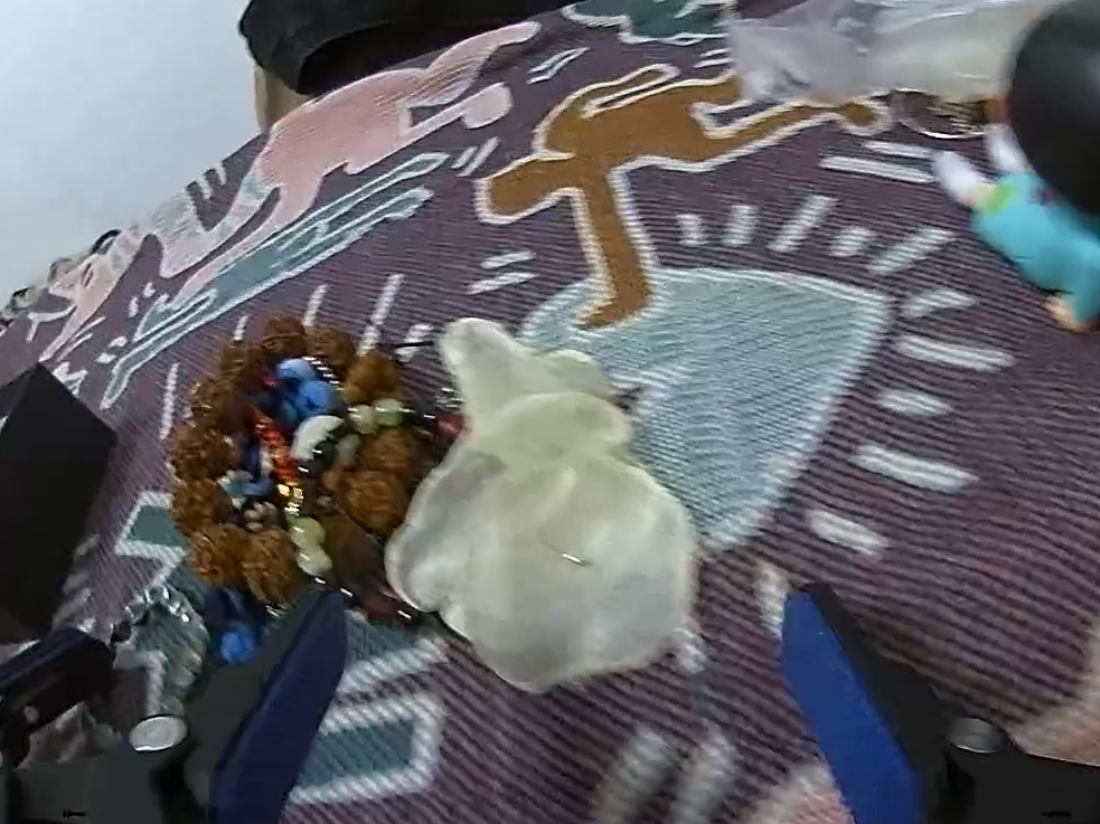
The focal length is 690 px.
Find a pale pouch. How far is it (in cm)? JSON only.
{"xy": [551, 540], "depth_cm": 15.8}
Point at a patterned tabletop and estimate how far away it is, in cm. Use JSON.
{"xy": [1054, 495], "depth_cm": 12.4}
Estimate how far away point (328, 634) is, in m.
0.10
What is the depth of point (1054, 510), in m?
0.12
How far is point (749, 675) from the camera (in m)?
0.13
